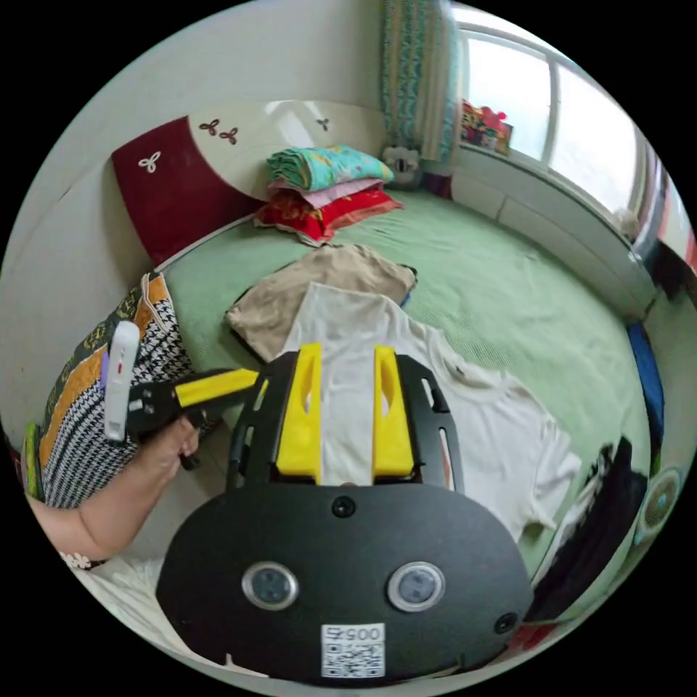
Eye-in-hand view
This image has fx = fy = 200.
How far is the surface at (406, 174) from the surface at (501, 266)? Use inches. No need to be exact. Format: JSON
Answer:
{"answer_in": 33}
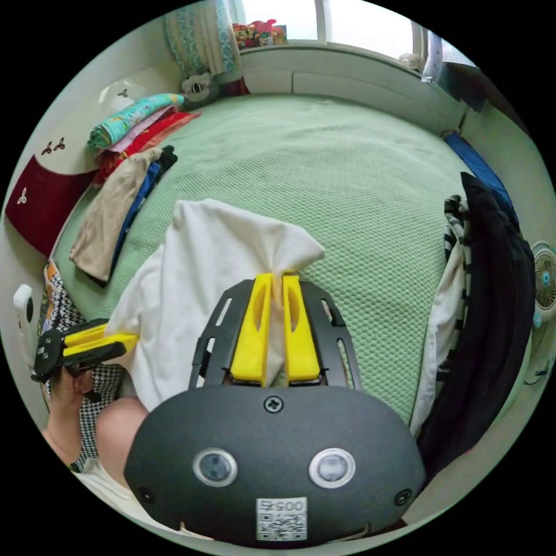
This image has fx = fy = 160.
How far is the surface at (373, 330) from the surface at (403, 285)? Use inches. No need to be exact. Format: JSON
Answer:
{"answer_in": 3}
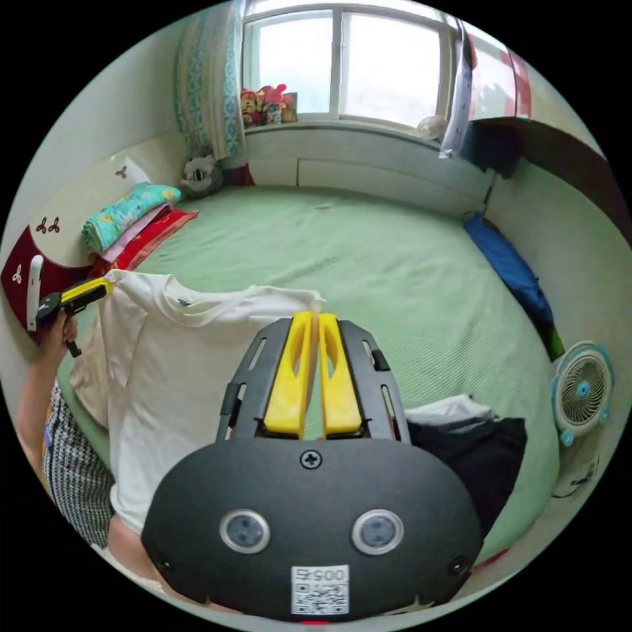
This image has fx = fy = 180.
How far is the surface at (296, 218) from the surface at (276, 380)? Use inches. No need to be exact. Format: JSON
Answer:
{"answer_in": 30}
